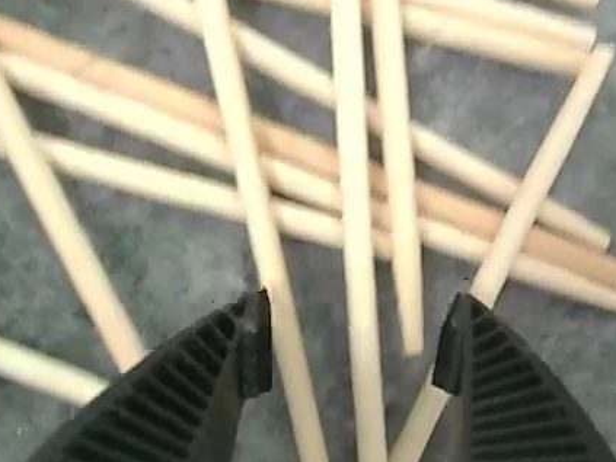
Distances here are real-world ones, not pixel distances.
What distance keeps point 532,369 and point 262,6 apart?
91mm

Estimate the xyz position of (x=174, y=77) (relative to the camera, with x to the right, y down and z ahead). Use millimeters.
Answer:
(-28, -32, 138)

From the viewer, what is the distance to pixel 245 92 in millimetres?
135

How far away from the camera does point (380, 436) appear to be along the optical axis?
14.5 cm

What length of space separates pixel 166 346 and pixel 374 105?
0.225 ft

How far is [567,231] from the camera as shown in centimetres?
15.0

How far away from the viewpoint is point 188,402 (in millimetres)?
101

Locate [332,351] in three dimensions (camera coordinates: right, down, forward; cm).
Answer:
(0.6, 2.7, 14.7)

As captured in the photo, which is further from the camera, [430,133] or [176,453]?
[430,133]

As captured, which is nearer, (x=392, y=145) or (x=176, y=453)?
(x=176, y=453)

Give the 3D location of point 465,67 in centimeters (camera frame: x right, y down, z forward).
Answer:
(3.6, -3.7, 14.7)

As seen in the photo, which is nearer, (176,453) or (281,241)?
(176,453)

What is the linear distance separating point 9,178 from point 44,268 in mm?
20

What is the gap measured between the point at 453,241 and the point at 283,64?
0.05 metres

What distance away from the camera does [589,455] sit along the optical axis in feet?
0.29

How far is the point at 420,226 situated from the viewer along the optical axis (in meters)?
0.14

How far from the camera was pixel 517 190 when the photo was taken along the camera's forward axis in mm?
147

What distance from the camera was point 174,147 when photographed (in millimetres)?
139

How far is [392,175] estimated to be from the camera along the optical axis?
0.461 feet

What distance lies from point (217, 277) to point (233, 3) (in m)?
0.06

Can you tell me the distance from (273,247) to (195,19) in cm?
4.9
